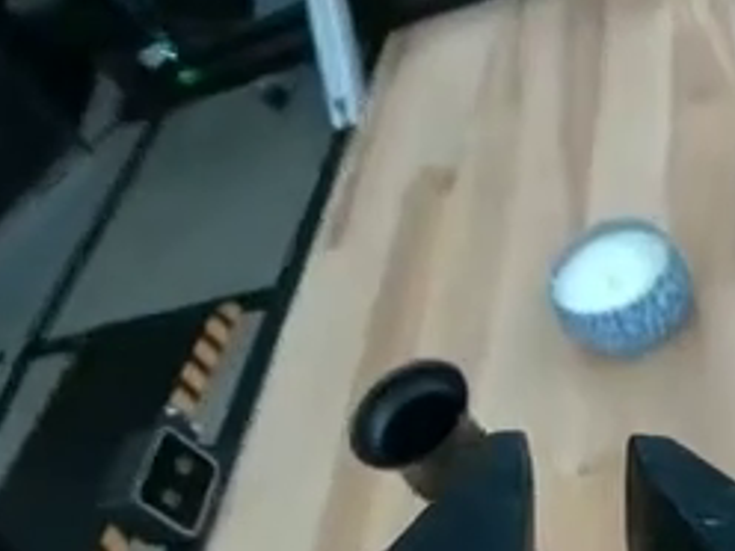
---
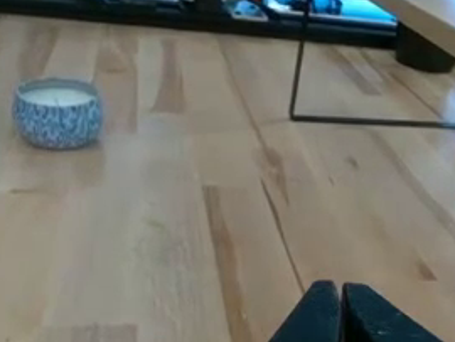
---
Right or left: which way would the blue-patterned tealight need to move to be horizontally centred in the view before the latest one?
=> Left.
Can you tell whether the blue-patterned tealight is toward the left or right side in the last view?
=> Left.
